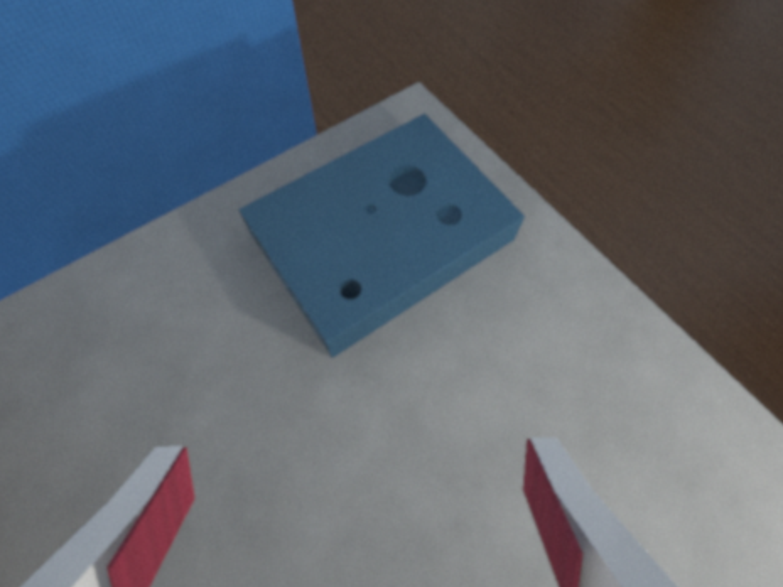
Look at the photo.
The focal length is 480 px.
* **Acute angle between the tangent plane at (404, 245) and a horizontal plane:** 0 deg
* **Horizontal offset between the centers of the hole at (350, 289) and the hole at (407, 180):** 0.13 m
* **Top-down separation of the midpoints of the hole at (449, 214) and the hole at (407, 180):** 0.06 m
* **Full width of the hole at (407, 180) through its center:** 0.04 m
